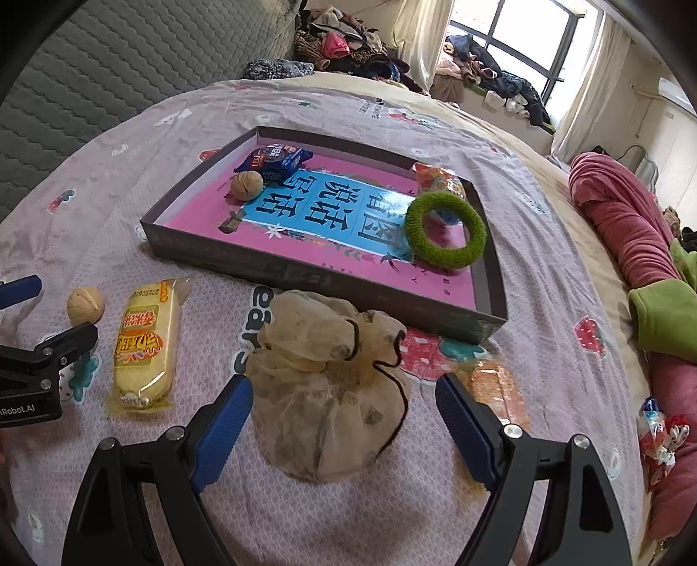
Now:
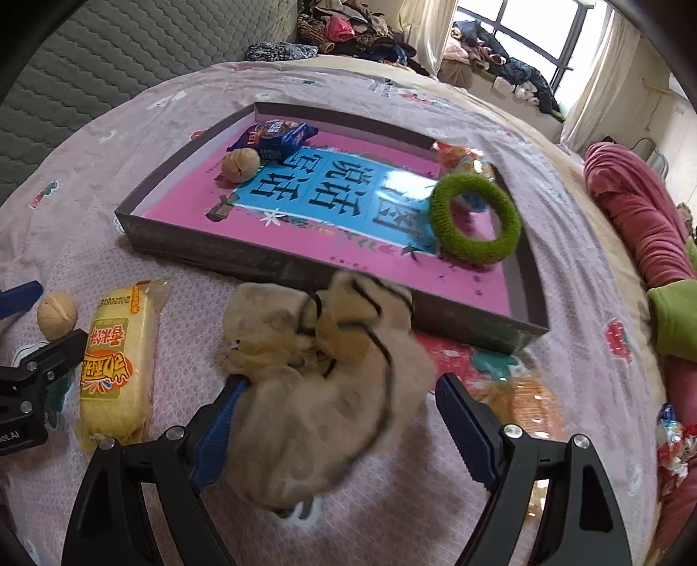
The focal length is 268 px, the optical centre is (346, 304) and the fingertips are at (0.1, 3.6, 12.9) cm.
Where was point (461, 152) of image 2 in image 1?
[436, 172]
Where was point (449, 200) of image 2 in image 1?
[422, 215]
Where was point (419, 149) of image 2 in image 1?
[402, 170]
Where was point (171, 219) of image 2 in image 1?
[190, 229]
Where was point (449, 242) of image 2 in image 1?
[421, 251]
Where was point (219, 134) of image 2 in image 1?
[226, 156]
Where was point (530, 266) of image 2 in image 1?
[494, 269]
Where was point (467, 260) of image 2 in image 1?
[437, 265]
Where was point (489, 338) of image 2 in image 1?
[456, 330]
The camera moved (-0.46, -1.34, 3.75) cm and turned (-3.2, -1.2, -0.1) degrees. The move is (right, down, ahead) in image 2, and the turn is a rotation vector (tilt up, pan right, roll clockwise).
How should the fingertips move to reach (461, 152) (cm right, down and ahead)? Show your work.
In image 1: (436, 172)
Lens distortion: too large to triangulate
Depth ≈ 19.4 cm
Right of the camera ≈ 10.2 cm
Down from the camera ≈ -13.6 cm
From the fingertips = (right, down, depth) - fingertips = (10.2, -13.6, 19.4) - (0.1, 3.6, 12.9) = (10.1, -17.2, 6.5) cm
If I closed now, would that point be between the fingertips? no
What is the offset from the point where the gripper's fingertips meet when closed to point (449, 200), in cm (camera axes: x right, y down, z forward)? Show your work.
In image 1: (422, 215)
Lens distortion: too large to triangulate
Depth ≈ 17.4 cm
Right of the camera ≈ 7.5 cm
Down from the camera ≈ -7.6 cm
From the fingertips = (right, down, depth) - fingertips = (7.5, -7.6, 17.4) - (0.1, 3.6, 12.9) = (7.4, -11.2, 4.5) cm
If I closed now, would that point be between the fingertips? no
